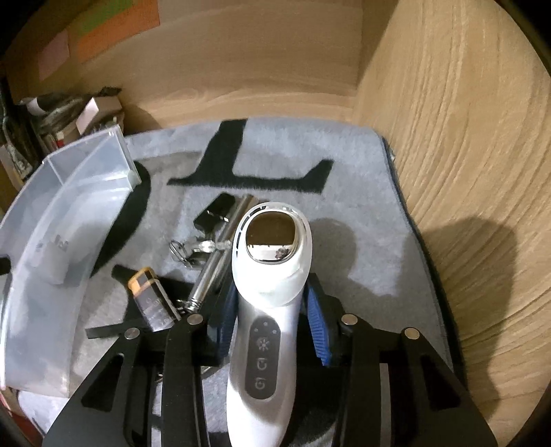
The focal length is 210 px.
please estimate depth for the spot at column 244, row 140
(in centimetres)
23 cm

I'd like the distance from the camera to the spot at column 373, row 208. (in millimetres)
162 mm

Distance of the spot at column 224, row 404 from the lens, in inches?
3 in

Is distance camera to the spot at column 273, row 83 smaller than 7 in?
nope

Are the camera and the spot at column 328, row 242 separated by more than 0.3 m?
nope

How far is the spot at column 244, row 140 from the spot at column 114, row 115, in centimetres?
26 cm

